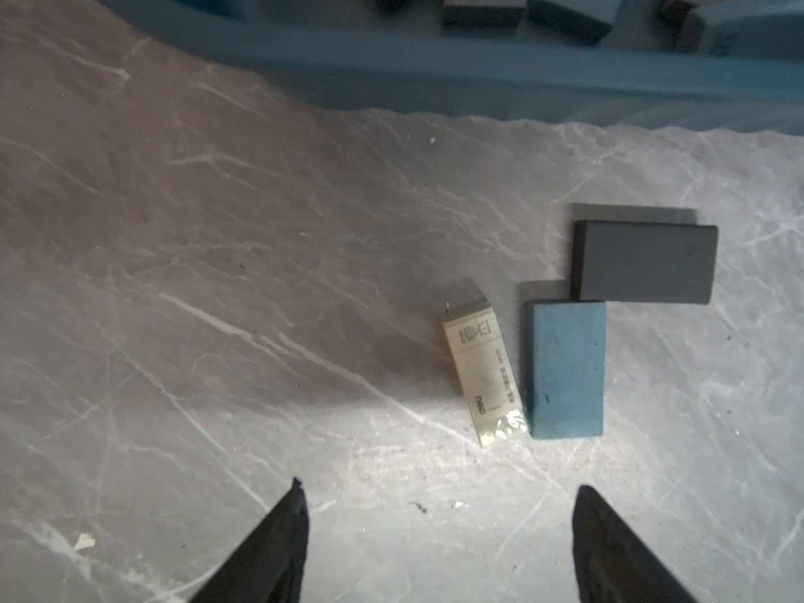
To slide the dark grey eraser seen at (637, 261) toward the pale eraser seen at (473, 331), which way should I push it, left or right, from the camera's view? left
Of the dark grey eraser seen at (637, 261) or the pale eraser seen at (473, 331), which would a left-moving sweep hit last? the pale eraser
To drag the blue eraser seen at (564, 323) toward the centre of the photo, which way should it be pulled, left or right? left
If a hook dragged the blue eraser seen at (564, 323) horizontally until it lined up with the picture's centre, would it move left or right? left
